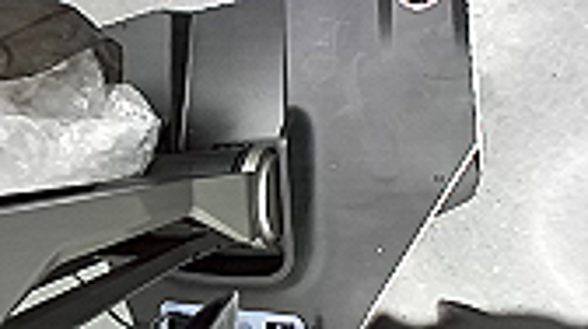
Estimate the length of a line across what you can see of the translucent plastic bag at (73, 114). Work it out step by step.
Real span: about 12.0 cm
Opposite edges: (66, 61), (83, 178)
Span in pixels = sqrt((83 - 66)^2 + (178 - 61)^2) = 118 px
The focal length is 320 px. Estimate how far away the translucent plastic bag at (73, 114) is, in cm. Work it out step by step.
Distance from the camera = focal length * real span / span in pixels = 320 * 12.0 / 118 = 32.5 cm
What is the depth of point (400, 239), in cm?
36.2
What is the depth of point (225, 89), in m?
0.487
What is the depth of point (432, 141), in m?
0.364
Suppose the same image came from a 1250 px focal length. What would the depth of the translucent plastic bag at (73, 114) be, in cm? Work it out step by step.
Distance from the camera = focal length * real span / span in pixels = 1250 * 12.0 / 118 = 127.1 cm
